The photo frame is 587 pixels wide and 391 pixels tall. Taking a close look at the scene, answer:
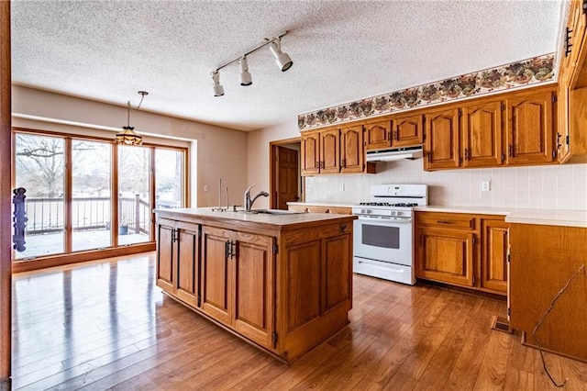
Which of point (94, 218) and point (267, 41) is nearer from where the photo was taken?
point (267, 41)

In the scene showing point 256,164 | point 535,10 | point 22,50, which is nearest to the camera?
point 535,10

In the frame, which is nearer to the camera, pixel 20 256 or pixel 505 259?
pixel 505 259

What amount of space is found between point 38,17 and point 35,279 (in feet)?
9.82

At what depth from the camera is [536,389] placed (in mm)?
1647

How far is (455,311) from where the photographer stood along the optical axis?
2695 mm

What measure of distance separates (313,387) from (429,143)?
2.98m

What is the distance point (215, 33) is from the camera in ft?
7.98

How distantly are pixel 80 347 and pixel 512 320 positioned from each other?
321 centimetres

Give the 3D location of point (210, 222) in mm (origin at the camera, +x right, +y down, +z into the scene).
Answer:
(-677, 221, 2355)

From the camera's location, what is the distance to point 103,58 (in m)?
2.87

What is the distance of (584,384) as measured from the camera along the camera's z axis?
169 centimetres

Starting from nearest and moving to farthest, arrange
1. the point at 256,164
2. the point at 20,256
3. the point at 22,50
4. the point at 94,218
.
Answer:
the point at 22,50 < the point at 20,256 < the point at 94,218 < the point at 256,164

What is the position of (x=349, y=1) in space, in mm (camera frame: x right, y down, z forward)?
(396, -1361, 2025)

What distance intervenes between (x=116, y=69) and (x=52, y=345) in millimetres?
2665

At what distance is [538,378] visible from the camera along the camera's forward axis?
174cm

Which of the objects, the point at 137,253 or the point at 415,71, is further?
the point at 137,253

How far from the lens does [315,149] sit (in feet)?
15.7

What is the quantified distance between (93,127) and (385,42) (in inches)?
170

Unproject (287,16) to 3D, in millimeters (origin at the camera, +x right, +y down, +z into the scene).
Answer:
(-45, -1360, 2189)

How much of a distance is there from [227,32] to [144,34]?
2.33ft

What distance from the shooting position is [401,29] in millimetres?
2363

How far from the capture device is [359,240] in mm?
3904
